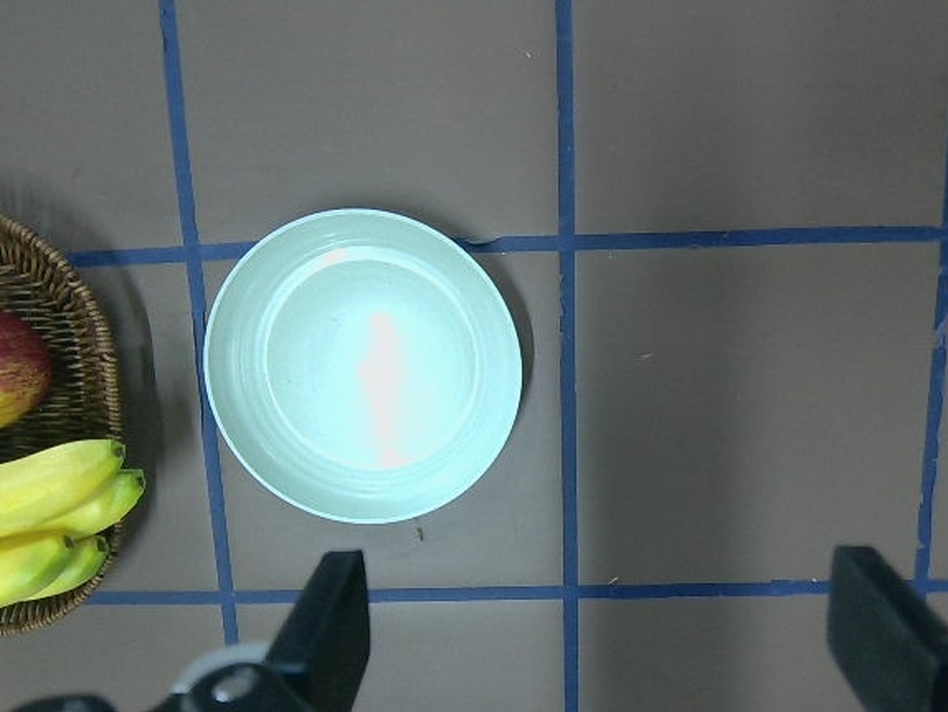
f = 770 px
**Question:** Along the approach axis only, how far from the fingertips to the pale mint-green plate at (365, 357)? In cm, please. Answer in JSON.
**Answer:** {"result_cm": 33.6}

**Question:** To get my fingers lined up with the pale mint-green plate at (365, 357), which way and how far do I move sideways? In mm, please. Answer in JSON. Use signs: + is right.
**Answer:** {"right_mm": -132}

